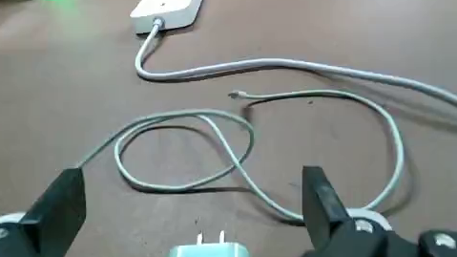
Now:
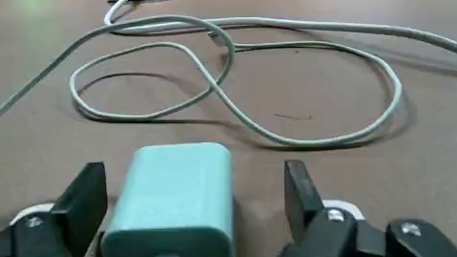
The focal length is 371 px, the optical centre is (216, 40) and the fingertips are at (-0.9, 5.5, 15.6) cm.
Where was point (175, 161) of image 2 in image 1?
out of view
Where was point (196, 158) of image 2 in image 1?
out of view
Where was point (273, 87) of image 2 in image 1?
[290, 149]
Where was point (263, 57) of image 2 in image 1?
[281, 109]
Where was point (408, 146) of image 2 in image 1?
[411, 220]
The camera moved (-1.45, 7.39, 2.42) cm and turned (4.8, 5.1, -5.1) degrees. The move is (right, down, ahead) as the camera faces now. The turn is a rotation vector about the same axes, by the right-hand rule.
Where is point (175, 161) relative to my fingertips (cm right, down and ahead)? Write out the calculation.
Match in image 1: out of view, so can't triangulate
Depth by eye: about 14.2 cm
Right of the camera = (x - centre x) * depth / focal length = (175 - 216) * 14.2 / 371 = -1.6 cm
Down from the camera = (y - centre y) * depth / focal length = (161 - 40) * 14.2 / 371 = 4.6 cm
From the fingertips = (right, down, depth) - fingertips = (-1.6, 4.6, 14.2) - (-0.9, 5.5, 15.6) = (-0.7, -0.9, -1.4) cm
If I closed now, would that point be between the fingertips? yes
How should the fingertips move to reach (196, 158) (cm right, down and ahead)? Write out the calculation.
Match in image 1: out of view, so can't triangulate
Depth by eye: about 14.3 cm
Right of the camera = (x - centre x) * depth / focal length = (196 - 216) * 14.3 / 371 = -0.8 cm
Down from the camera = (y - centre y) * depth / focal length = (158 - 40) * 14.3 / 371 = 4.5 cm
From the fingertips = (right, down, depth) - fingertips = (-0.8, 4.5, 14.3) - (-0.9, 5.5, 15.6) = (0.1, -1.0, -1.3) cm
If I closed now, would that point be between the fingertips? maybe
